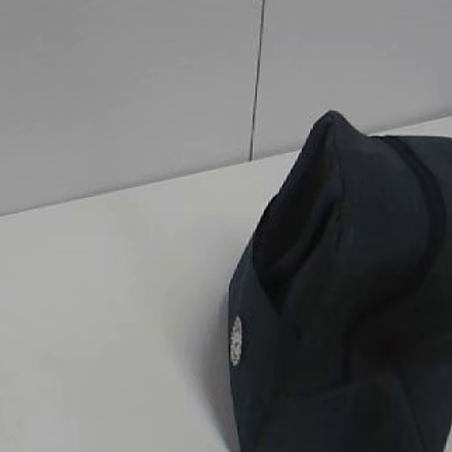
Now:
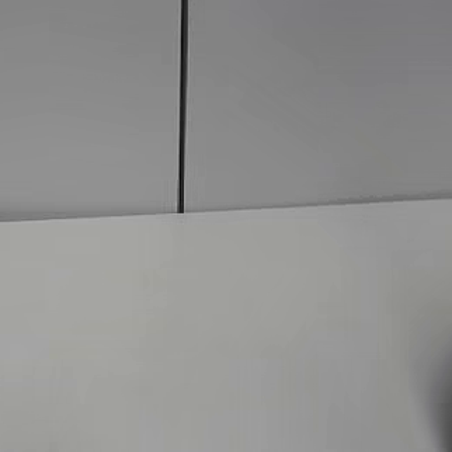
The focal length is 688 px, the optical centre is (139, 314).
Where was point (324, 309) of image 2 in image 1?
[84, 300]
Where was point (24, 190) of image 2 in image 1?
out of view
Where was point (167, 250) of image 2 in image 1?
out of view
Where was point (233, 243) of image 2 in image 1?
out of view
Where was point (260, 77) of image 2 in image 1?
out of view
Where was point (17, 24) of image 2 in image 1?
out of view
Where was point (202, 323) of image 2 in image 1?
out of view
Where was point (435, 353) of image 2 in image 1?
[186, 319]
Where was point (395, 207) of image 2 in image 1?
[129, 193]
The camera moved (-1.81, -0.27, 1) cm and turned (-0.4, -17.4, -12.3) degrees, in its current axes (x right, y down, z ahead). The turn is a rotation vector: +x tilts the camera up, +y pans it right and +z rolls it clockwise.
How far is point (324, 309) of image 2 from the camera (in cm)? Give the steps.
Same point in image 1: (84, 300)
Lens distortion: small
Corrected for the turn = (84, 300) rotated by (0.4, 17.4, 12.3) degrees = (299, 306)
Parallax in x = 299 − 324 = -25 px
Pixels from centre = 299 − 139 = 160 px
Depth = (focal length × move right − pixels from centre × move ahead) / parallax = (688 × (-1.81) − 160 × 1) / (-25) = (-1245.28 − 160) / (-25) = -1405.28 / (-25) = 56.2 cm
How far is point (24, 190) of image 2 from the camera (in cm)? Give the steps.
Same point in image 1: out of view, so can't triangulate
Depth by eye ≈ 67.1 cm
